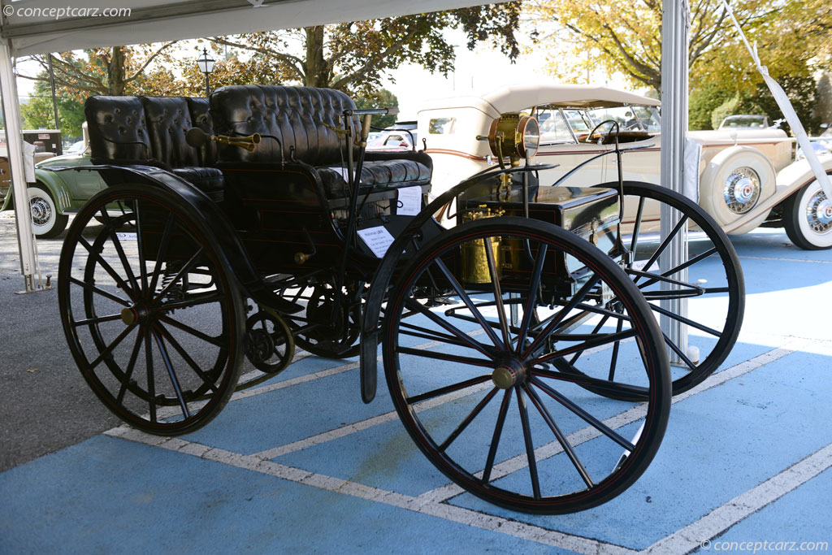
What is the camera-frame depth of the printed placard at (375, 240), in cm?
308.0
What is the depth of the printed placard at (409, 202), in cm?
360.4
